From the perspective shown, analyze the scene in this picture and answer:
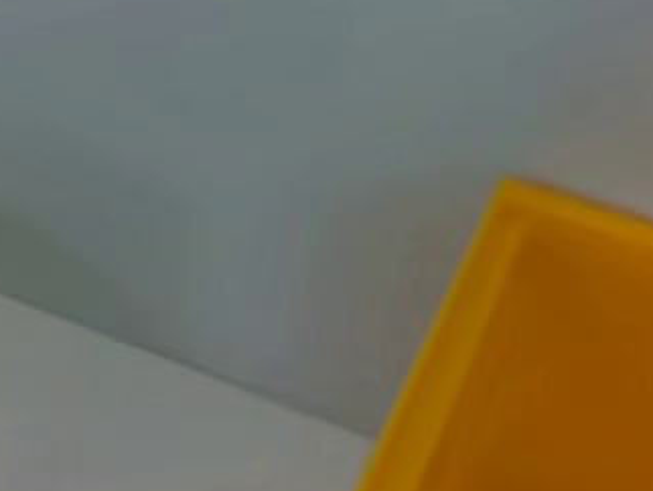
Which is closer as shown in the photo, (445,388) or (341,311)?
(445,388)

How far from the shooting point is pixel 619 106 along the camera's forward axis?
0.275 m

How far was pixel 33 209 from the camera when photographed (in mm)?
387

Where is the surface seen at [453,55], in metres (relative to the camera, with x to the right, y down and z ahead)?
(0.030, -0.044, 0.284)

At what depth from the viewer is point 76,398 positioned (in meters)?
0.393

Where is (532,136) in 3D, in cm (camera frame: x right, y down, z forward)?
(4.9, -2.6, 29.0)

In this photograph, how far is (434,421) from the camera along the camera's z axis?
0.246 meters

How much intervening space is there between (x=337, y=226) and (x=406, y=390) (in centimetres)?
9.5

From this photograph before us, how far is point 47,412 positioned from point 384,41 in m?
0.172

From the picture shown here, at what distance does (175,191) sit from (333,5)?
9.0 centimetres

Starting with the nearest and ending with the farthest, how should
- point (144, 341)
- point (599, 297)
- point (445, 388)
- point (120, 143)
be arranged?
point (445, 388) < point (599, 297) < point (120, 143) < point (144, 341)

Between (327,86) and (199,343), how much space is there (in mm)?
122

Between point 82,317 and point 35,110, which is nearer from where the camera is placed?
point 35,110

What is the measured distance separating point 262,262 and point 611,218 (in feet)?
0.378

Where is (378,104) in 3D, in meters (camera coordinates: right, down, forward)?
(0.013, -0.035, 0.302)

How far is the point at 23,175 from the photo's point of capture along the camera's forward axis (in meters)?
0.378

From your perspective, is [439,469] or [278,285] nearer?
[439,469]

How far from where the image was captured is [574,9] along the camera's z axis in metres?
0.263

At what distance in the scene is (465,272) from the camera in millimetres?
272

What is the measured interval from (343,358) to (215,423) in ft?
0.156

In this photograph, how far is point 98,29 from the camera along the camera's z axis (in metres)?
0.326

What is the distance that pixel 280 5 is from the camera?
11.62 inches

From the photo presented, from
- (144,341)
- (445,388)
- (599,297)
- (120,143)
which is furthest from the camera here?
(144,341)
